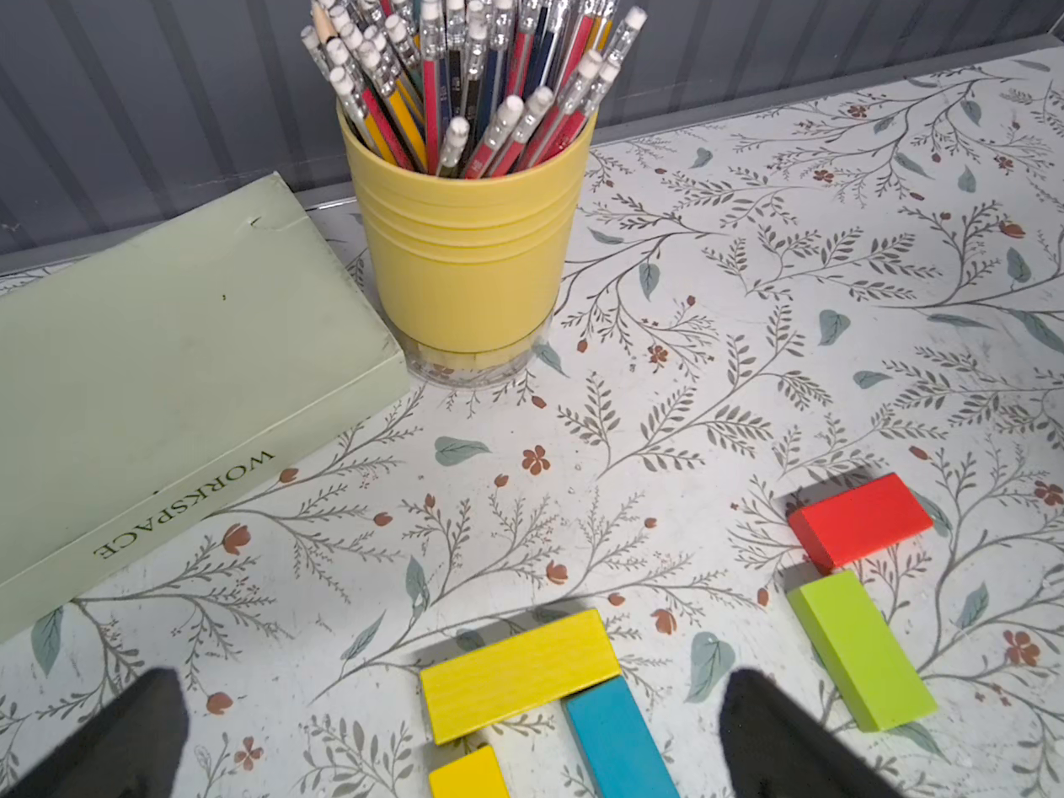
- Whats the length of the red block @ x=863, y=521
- 6.4 centimeters
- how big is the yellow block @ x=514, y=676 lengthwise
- 8.9 centimeters
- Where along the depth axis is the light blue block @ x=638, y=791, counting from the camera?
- 23.6 centimeters
